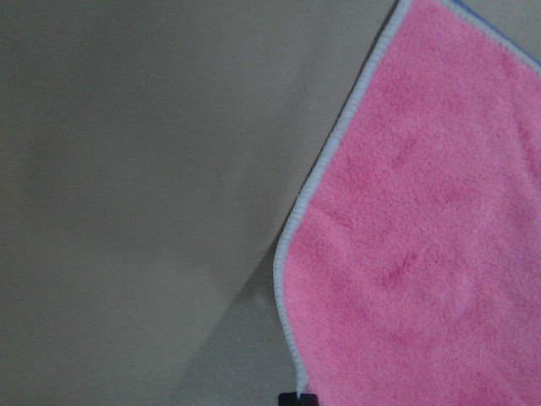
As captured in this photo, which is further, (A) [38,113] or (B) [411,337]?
(B) [411,337]

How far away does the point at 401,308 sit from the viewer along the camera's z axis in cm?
22.6

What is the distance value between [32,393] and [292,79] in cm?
21.2

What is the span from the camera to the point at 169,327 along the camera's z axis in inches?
8.27

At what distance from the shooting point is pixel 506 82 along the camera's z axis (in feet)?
0.74

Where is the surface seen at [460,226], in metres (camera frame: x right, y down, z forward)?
(0.110, 0.013, 0.228)

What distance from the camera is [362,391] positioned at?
0.743ft

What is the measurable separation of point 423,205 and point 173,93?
0.489 ft

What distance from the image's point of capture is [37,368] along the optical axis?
0.657 feet

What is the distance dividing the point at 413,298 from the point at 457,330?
3.6cm

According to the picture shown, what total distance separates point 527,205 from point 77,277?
256mm

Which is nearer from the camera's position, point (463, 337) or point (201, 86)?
point (201, 86)

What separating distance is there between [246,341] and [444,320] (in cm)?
11.6

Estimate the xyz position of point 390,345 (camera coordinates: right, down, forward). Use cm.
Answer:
(6.9, 8.1, 22.6)

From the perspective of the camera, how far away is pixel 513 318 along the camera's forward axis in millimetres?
241

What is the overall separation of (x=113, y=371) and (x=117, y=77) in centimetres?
15.2

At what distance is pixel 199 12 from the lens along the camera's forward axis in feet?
0.65

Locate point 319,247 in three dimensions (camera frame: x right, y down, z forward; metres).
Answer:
(0.027, 0.023, 0.215)

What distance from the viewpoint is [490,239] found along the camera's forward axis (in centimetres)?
23.3

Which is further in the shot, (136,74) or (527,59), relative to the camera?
(527,59)

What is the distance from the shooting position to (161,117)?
19.8 centimetres
